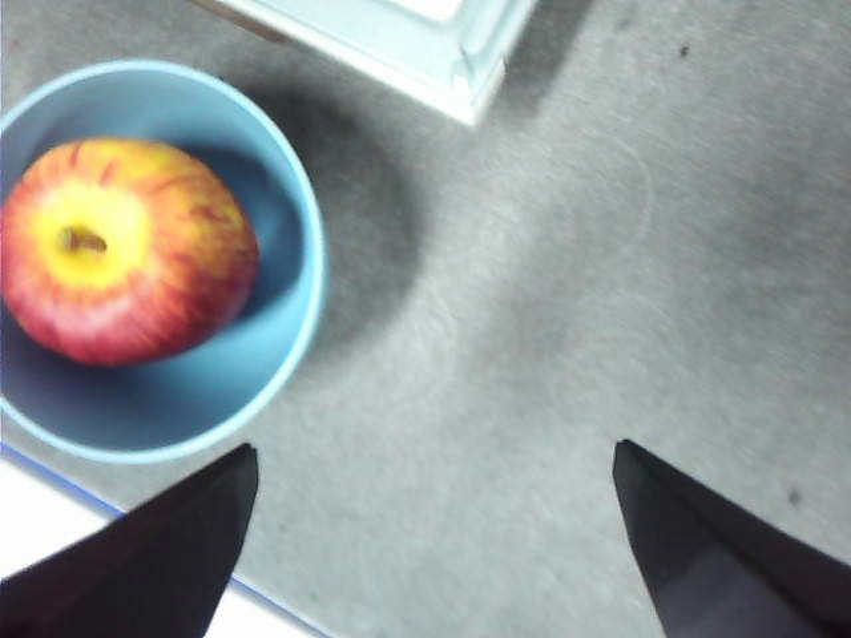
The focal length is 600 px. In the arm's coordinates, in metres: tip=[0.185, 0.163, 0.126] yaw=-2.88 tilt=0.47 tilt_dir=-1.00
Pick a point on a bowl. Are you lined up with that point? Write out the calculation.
Bowl: at (286, 294)
Where the gripper would land: (479, 414)
Error right in the image: about -0.074 m
Error up in the image: about 0.046 m
Image right, in the arm's axes = (cos(yaw), sin(yaw)) = (cos(-2.88), sin(-2.88)) = (-0.966, -0.259)
Image up, in the arm's axes = (-sin(yaw), cos(yaw)) = (0.259, -0.966)
Move = error right * image right + error up * image up = -0.074 * (-0.966, -0.259) + 0.046 * (0.259, -0.966) = (0.083, -0.025) m
Target = tip + move = (0.185, 0.163) + (0.083, -0.025) = (0.268, 0.138) m
Length of the move = sqrt(0.083^2 + (-0.025)^2) = 0.087 m
Lined up (within 0.02 m)? 0.087 >= 0.02, so no
